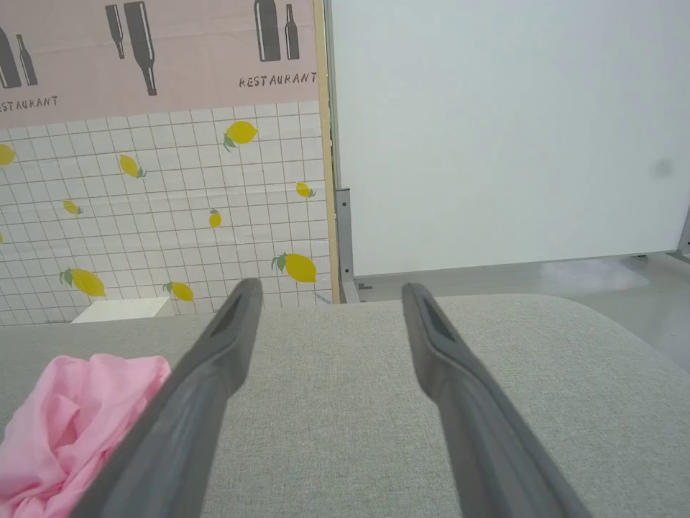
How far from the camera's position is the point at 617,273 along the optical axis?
46.56 inches

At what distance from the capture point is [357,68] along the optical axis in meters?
0.912

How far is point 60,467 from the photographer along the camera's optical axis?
0.197 m

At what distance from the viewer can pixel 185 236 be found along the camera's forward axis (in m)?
0.896

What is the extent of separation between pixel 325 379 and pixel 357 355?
47 millimetres

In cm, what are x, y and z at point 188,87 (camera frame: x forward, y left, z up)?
(76.8, 35.0, 38.7)

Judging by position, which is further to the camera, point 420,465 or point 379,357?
point 379,357

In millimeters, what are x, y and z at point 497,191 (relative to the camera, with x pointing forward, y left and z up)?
(1075, -450, 198)

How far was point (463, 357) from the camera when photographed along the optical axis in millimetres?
80

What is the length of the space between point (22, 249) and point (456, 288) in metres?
1.283

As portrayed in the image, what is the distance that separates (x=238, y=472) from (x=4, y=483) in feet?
0.450

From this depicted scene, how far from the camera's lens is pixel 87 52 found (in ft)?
2.362

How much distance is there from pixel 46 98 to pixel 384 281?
3.352 feet

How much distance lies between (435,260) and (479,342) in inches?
31.65

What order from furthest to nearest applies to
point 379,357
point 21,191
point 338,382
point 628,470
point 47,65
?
point 21,191, point 47,65, point 379,357, point 338,382, point 628,470

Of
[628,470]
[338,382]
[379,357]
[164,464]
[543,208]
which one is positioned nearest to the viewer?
[164,464]

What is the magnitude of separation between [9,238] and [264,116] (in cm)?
76.0

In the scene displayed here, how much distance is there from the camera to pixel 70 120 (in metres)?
0.767

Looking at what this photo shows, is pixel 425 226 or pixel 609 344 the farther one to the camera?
pixel 425 226

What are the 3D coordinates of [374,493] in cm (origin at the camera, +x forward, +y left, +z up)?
(22.2, -1.8, -14.6)

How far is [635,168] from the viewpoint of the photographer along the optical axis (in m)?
1.069

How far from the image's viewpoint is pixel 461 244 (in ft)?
3.729

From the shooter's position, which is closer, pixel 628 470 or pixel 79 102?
pixel 628 470
